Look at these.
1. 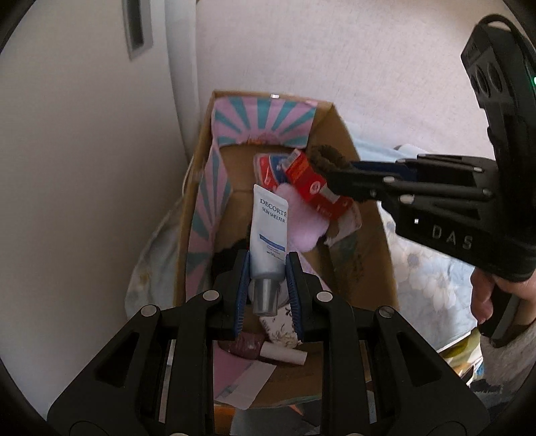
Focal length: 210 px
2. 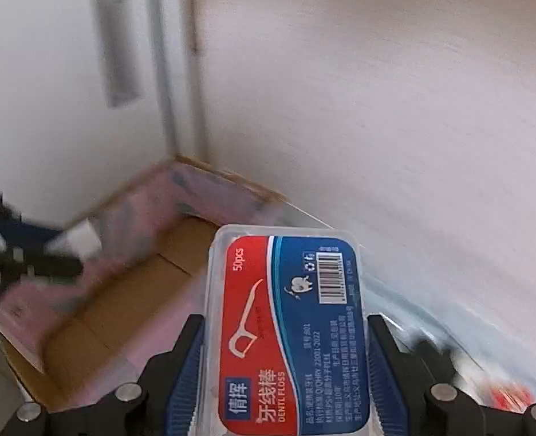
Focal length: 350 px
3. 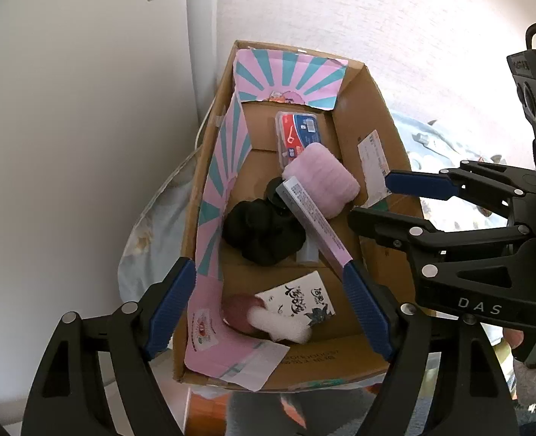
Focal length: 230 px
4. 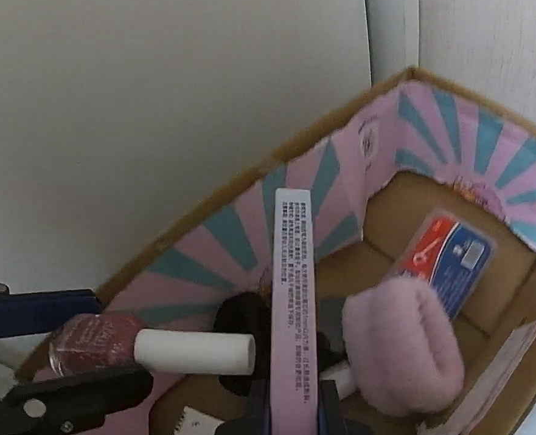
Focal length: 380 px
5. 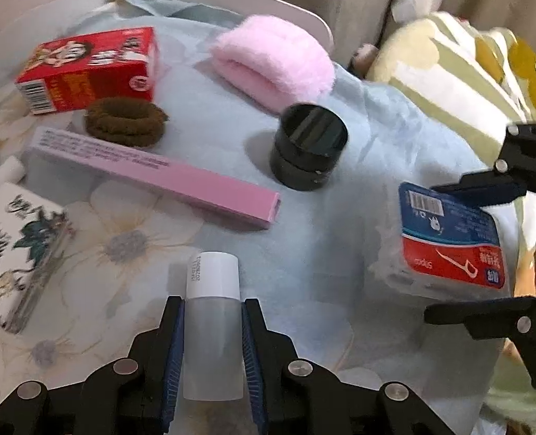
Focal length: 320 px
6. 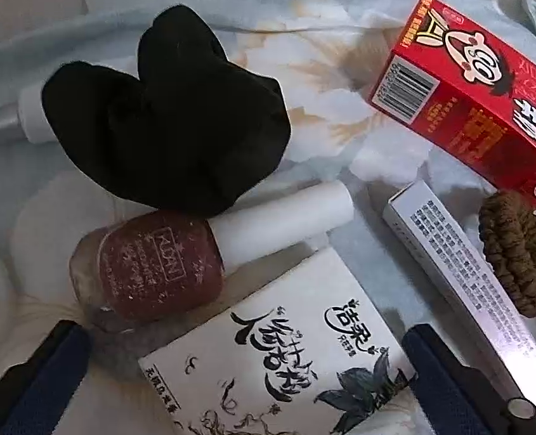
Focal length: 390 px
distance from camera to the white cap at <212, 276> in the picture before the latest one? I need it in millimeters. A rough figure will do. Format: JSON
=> {"answer_mm": 115}
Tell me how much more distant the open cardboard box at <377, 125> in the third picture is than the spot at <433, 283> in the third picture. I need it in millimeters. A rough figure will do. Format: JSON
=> {"answer_mm": 123}
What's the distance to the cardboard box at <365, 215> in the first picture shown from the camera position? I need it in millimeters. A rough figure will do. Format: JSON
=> {"answer_mm": 167}
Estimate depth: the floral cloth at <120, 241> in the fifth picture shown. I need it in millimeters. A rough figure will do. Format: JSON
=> {"answer_mm": 128}
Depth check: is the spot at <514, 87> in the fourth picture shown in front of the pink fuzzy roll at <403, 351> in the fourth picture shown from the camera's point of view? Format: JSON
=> {"answer": false}
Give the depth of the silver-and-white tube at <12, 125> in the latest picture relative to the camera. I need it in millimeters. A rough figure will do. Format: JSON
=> {"answer_mm": 115}
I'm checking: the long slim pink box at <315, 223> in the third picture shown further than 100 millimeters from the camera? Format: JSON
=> {"answer": true}
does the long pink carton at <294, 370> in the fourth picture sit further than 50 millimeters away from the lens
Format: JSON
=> {"answer": true}
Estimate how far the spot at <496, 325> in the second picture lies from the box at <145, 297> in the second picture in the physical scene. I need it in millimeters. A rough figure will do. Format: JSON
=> {"answer_mm": 401}
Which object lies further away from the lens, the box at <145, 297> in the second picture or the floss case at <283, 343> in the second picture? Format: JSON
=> {"answer": "box"}
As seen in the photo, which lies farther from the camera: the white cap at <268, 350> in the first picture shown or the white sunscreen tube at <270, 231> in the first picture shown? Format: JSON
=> {"answer": "white cap"}
